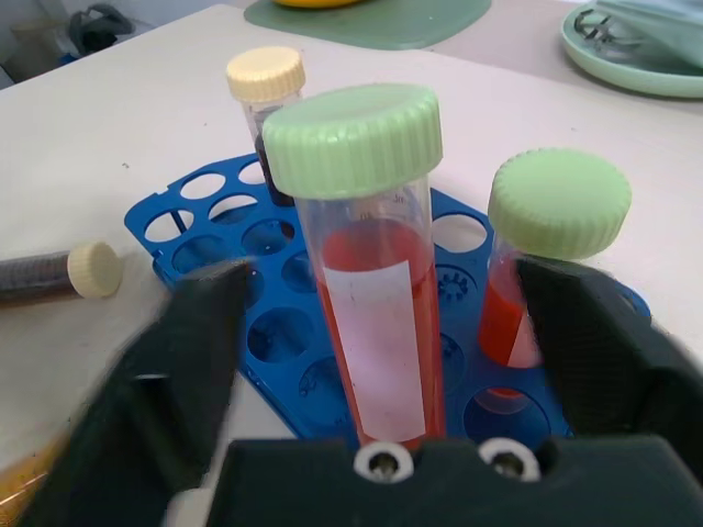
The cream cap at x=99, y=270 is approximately 3.1 cm in width.
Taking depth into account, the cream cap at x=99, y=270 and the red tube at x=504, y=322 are 22.2 cm apart.
